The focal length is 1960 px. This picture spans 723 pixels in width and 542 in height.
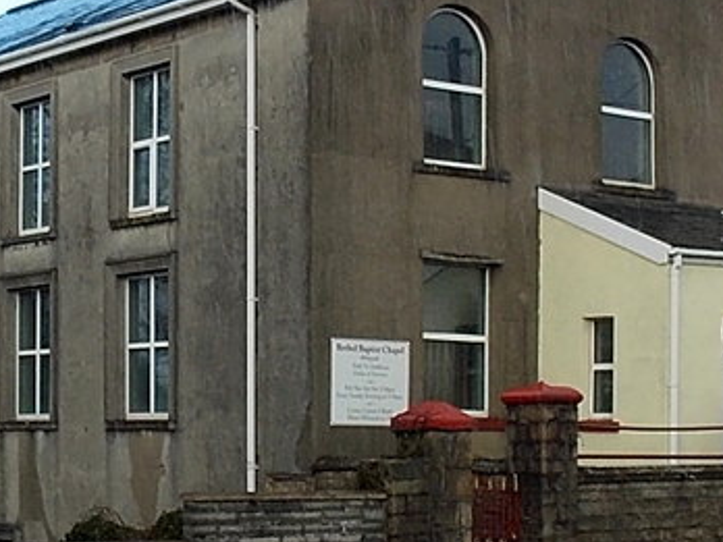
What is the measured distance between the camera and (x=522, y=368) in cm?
2280

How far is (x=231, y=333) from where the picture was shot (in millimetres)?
21959

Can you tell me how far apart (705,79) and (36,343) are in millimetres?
9423

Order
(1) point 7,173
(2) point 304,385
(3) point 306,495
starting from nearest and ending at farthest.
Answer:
(3) point 306,495 → (2) point 304,385 → (1) point 7,173

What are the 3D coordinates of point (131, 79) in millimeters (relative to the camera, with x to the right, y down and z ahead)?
(-2817, -2346, 23968)

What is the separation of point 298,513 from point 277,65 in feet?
20.0

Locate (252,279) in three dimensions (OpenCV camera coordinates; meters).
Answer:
(-1.20, 0.09, 21.59)

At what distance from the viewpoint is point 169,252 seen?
75.8 ft

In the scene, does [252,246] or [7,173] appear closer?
[252,246]

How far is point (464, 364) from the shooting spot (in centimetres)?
2244

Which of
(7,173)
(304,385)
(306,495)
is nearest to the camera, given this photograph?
(306,495)

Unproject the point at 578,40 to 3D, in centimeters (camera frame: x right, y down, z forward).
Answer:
(262, -278, 2352)

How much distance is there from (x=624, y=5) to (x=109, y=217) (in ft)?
22.5

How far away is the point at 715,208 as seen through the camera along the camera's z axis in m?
24.8

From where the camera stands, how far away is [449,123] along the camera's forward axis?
22.4 meters

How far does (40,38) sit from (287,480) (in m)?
8.99

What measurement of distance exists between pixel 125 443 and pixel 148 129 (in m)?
3.81

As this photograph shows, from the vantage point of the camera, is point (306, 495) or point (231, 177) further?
point (231, 177)

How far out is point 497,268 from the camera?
74.3 ft

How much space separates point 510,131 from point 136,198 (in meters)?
4.72

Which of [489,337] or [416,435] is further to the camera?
[489,337]

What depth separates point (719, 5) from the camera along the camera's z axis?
2510 centimetres

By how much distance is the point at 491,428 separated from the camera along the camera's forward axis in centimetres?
2076
